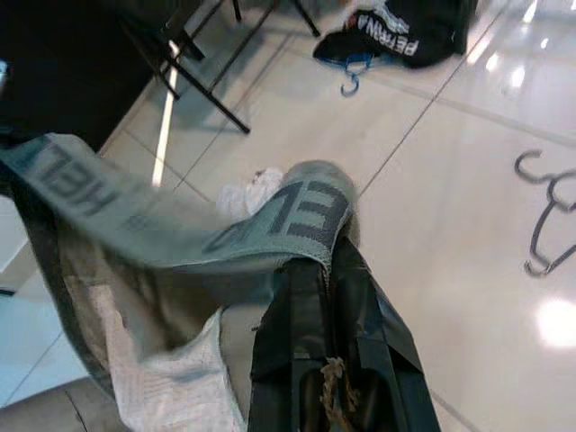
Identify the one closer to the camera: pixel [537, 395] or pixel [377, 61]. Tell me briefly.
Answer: Pretty sure it's pixel [537, 395].
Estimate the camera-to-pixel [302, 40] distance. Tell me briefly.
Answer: The depth is 1.176 metres.
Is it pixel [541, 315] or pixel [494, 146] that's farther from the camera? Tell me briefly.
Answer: Pixel [494, 146] is the more distant one.
